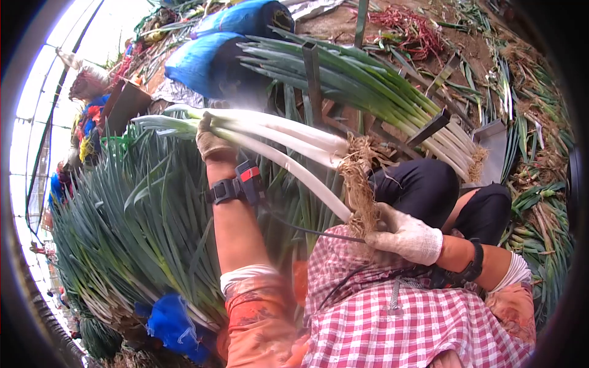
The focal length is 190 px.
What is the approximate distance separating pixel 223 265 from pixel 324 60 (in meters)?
0.554

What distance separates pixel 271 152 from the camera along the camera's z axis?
28.9cm

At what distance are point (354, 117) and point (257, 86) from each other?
1.370 feet

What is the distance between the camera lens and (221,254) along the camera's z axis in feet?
0.857

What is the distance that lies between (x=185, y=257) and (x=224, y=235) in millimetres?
459

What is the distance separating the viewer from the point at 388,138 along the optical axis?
48.5 centimetres

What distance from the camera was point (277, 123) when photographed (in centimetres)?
24.4

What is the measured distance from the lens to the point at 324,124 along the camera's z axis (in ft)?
2.212

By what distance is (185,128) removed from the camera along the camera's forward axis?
0.354m

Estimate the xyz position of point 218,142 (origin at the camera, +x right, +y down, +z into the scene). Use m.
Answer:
(-0.135, -0.087, 0.307)

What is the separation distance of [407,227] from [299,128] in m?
0.192

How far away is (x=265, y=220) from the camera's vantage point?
0.653 metres

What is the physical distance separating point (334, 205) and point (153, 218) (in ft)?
1.734

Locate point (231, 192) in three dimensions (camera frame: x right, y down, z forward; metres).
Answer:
(-0.100, 0.001, 0.289)

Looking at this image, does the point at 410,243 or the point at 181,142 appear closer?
the point at 410,243

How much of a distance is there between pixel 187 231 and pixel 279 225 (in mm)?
333

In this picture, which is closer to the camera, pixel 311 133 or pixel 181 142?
pixel 311 133

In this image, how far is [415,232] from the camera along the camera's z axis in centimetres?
20.5

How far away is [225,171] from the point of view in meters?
0.298

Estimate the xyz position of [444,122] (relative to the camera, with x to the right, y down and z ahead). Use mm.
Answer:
(314, -146, 285)
